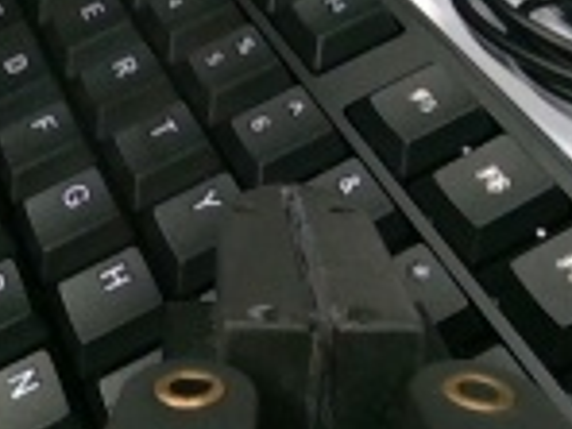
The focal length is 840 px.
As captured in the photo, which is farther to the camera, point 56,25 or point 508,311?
point 56,25

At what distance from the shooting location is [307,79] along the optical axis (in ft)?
0.503

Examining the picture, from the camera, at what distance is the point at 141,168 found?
144 mm

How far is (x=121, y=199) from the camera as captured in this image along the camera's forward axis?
14.8cm

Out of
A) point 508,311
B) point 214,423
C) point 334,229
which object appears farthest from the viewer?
point 508,311

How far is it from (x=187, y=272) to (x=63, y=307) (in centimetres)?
2.1

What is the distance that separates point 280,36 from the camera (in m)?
0.160

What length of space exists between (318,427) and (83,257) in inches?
2.90

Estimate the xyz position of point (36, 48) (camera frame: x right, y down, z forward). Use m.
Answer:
(-0.051, -0.034, 0.165)

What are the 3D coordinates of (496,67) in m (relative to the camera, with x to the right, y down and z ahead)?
(0.042, -0.030, 0.174)

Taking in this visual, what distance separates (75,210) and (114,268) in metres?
0.014

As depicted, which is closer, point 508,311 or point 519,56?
point 508,311

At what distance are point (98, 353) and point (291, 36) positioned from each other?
70 millimetres

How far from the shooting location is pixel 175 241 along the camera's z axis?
134 millimetres

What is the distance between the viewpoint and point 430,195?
0.134m

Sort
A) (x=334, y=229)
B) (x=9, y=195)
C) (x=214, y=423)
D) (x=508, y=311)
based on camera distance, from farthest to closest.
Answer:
(x=9, y=195) → (x=508, y=311) → (x=334, y=229) → (x=214, y=423)

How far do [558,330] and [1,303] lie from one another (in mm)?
84

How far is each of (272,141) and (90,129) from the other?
0.124 feet

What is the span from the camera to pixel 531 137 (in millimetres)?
139

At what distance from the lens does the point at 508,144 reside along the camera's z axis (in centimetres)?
13.5

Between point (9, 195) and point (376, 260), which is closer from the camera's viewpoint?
point (376, 260)

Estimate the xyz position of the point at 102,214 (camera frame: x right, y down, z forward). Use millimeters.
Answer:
(-31, 0, 140)

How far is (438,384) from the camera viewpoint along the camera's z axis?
6.9cm
